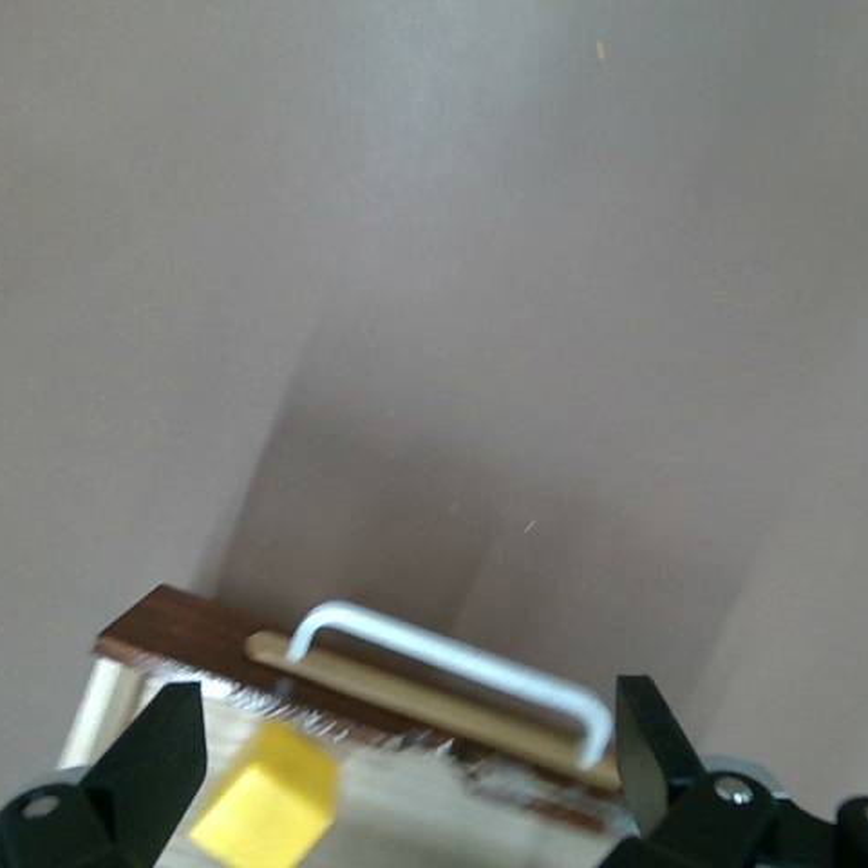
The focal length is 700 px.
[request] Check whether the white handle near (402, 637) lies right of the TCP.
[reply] no
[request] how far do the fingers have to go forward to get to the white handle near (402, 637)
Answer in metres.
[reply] approx. 0.172 metres
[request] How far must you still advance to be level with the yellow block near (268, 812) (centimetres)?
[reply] approx. 14.9 centimetres
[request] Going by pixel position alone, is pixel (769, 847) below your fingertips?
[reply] yes
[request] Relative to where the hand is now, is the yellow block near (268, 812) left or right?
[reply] left
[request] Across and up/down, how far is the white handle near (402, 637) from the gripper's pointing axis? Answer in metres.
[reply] left by 0.014 metres; down by 0.058 metres
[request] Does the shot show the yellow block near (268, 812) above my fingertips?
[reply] no
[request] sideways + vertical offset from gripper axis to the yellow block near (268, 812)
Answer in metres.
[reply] left by 0.076 metres; down by 0.135 metres
